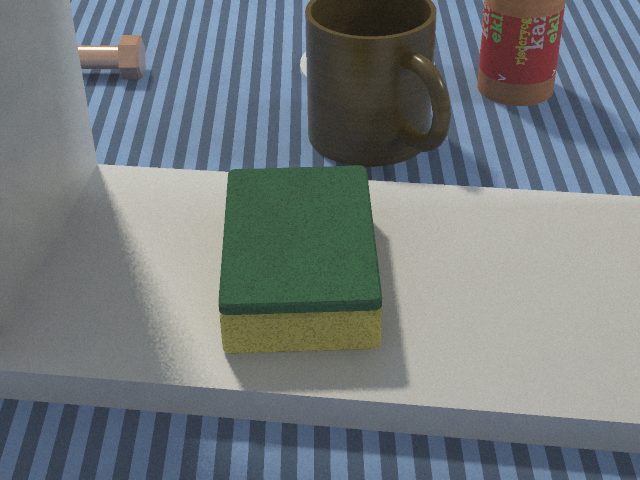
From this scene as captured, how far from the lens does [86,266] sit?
0.500 m

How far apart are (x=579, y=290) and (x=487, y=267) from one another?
44 mm

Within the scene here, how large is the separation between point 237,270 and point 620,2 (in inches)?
17.90

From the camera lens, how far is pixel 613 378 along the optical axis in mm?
434

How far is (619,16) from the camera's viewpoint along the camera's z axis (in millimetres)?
754

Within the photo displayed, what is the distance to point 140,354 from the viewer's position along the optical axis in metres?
0.450

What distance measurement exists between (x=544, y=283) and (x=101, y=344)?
0.203 meters

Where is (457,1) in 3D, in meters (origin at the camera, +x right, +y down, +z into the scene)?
(0.102, -0.178, 0.779)

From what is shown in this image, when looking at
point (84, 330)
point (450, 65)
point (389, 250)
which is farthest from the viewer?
point (450, 65)

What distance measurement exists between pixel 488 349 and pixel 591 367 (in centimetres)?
4.3

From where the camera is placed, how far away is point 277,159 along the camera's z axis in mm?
606

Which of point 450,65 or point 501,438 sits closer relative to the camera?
point 501,438

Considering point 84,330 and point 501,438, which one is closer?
point 501,438

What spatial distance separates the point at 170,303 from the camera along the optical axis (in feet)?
1.565

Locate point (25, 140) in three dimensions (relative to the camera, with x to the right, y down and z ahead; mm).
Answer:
(-133, -45, 474)

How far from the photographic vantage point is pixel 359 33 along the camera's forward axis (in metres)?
0.624

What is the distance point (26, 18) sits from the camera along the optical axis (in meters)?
0.466

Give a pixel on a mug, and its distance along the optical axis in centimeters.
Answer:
(374,81), 56.5 centimeters
